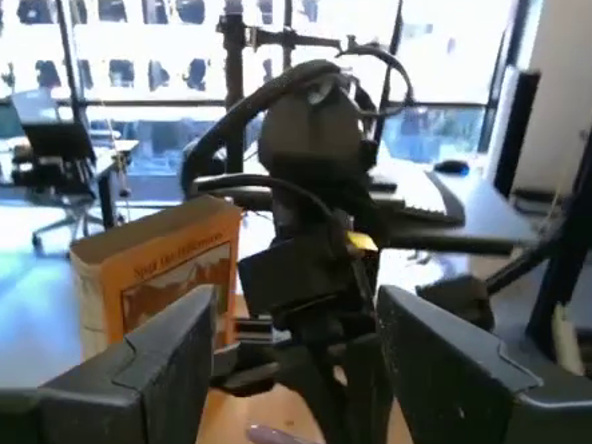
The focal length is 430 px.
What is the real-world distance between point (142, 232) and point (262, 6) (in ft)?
10.454

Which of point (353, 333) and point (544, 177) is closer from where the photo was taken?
point (353, 333)

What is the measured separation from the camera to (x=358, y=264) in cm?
26.0

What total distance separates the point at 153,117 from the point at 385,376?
135.12 inches

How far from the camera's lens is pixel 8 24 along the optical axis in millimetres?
3037

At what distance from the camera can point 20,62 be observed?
3136 mm

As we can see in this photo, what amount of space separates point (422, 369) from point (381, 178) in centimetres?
109.0

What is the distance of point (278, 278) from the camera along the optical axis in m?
0.239

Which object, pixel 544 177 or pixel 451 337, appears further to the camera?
pixel 544 177

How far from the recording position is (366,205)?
29.8 cm

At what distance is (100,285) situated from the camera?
1.299 ft

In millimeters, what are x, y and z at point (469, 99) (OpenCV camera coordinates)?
(1346, -954, 3508)

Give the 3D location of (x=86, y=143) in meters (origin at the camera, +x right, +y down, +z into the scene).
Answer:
(-1.019, -0.380, 2.011)

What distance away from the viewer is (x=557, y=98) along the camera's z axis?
124.94 inches

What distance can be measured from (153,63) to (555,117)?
116.48 inches

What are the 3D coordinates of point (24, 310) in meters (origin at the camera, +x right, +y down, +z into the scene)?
(-1.491, 0.490, 2.233)

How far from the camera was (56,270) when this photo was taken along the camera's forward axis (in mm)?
2638

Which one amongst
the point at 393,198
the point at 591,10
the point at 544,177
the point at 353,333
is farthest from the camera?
the point at 544,177

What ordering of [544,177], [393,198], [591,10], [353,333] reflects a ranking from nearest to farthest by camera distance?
[353,333] → [393,198] → [591,10] → [544,177]

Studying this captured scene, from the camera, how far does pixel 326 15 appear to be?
3.400 meters

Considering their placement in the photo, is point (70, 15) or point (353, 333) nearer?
point (353, 333)

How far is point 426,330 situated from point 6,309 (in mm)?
2738

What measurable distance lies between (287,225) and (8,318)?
2473mm
